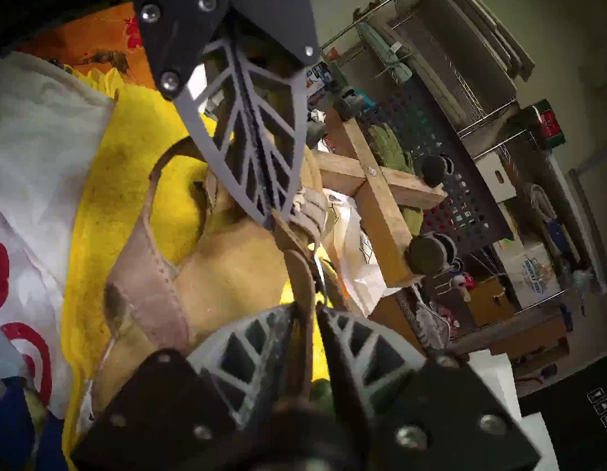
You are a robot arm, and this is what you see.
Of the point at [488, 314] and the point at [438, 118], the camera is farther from the point at [488, 314].
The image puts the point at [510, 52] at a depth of 4.9ft.
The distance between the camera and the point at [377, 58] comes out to 7.0ft.
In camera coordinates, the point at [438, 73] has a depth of 6.3ft.
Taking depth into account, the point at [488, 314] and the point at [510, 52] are 6.1ft apart.
